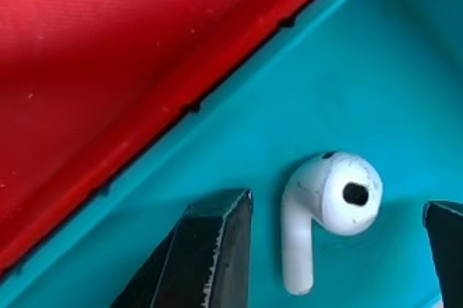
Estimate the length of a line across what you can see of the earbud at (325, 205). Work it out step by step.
Physical size ≈ 2.4 cm
Edge pixels: (281, 252), (367, 161)
Size in the image = √((367 - 281)² + (252 - 161)²) = 125 px
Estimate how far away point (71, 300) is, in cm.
10.3
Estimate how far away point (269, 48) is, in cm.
7.0
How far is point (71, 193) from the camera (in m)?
0.069
